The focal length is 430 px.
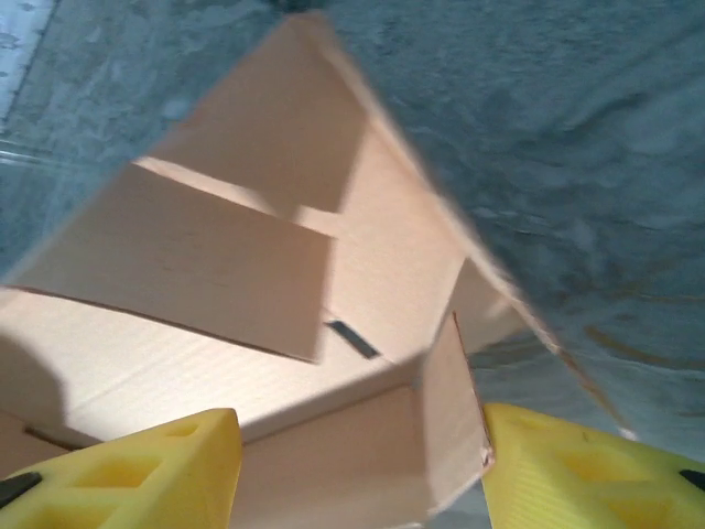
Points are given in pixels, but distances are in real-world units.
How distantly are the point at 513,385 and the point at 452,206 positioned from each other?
63 mm

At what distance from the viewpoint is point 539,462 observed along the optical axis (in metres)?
0.066

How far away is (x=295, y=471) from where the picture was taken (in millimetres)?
147

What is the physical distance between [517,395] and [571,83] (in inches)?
3.84

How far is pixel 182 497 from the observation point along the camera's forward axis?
6.6cm

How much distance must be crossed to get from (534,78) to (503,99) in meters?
0.011

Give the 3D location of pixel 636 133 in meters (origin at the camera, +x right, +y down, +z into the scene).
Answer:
(0.078, -0.036, 0.118)

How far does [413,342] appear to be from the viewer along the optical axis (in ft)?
0.482

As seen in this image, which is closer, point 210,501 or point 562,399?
point 210,501

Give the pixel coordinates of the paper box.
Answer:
(220, 265)

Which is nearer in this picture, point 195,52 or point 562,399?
point 562,399

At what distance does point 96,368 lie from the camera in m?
0.138

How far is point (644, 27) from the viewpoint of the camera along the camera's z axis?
11.7cm

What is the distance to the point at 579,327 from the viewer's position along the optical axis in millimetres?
125

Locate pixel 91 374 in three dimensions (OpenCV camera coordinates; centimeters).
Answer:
(-8.6, 3.6, 14.0)

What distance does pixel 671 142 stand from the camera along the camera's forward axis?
11.3cm

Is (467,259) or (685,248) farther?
(467,259)
